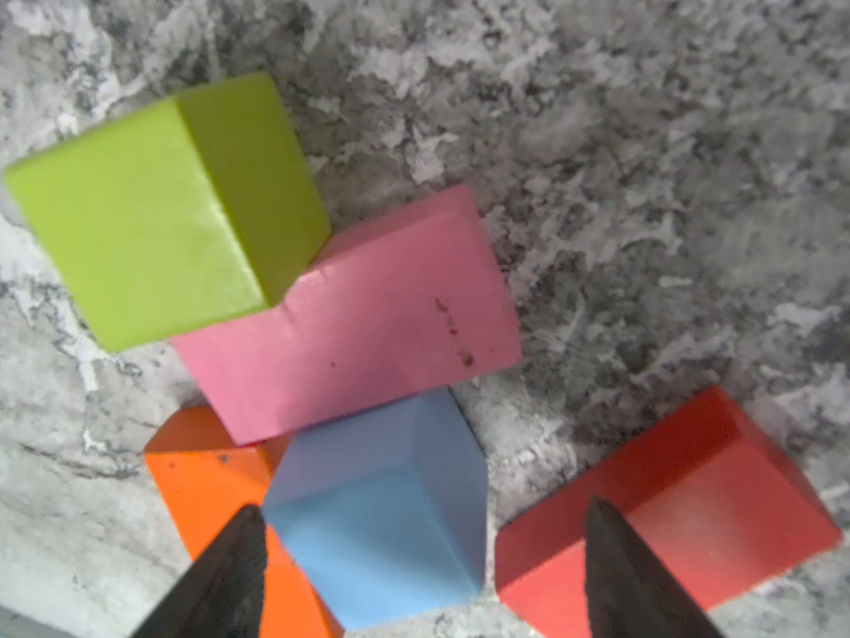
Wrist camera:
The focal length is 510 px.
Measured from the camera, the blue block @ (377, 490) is 3.4in away.
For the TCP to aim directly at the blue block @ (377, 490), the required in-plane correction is 0.3in to the left and 0.6in up.
